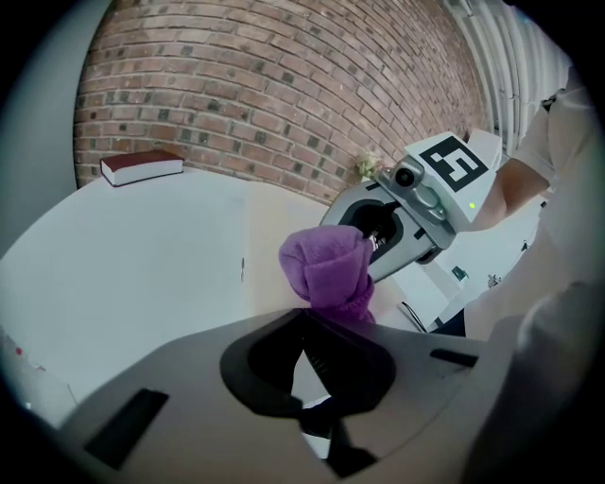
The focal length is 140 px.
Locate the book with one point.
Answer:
(143, 167)

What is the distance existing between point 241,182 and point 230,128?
20.3 cm

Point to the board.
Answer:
[269, 275]

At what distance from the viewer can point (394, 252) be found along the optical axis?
0.373 feet

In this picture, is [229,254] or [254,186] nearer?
[229,254]

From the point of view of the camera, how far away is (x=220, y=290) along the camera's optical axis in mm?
156

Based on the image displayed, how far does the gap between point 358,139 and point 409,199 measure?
619 mm

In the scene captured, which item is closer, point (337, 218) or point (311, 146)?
point (337, 218)

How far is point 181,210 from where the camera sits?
0.758 ft

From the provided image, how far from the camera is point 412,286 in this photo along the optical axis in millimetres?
393

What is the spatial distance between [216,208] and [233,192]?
0.13 meters

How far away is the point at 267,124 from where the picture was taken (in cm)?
42.2

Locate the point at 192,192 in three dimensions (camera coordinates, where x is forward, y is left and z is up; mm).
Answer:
(296, 278, 120)

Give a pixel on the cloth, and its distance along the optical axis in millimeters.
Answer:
(330, 269), 94 millimeters

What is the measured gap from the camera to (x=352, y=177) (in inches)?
26.32

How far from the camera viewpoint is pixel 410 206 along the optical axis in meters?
0.12

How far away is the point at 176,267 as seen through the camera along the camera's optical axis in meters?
0.15

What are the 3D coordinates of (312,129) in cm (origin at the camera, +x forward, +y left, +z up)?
(47.9, -3.5, 43.2)

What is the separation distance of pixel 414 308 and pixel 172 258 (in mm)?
514

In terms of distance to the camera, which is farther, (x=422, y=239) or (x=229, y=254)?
(x=229, y=254)

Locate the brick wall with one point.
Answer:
(285, 95)
